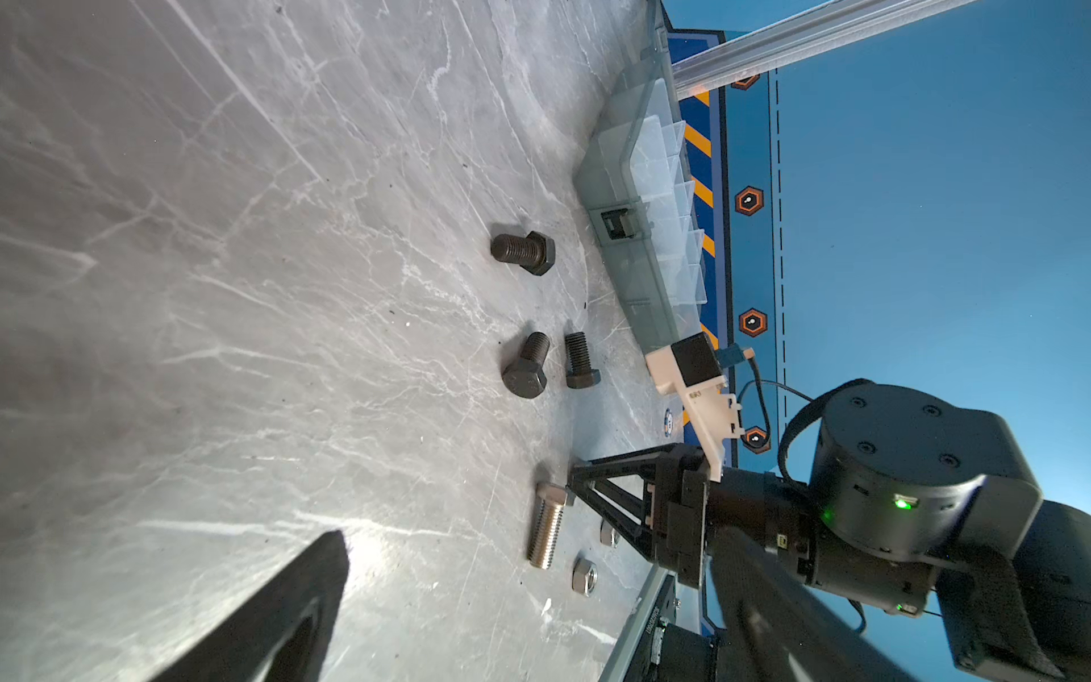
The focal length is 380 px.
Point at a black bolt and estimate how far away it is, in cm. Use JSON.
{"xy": [581, 377], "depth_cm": 29.9}
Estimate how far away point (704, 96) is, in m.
0.680
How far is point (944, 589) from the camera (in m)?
0.200
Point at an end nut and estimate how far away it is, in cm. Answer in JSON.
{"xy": [585, 574], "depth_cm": 31.6}
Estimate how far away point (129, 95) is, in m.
0.103
